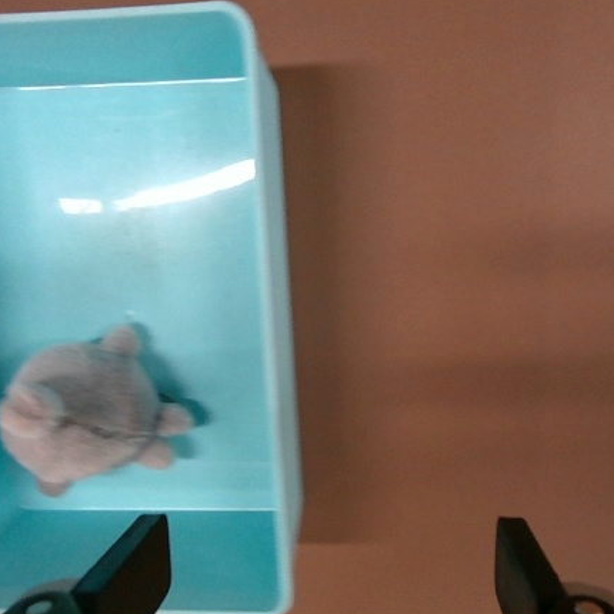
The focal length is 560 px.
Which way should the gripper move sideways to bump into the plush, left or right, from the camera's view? left
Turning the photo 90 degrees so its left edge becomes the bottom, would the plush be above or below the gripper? below
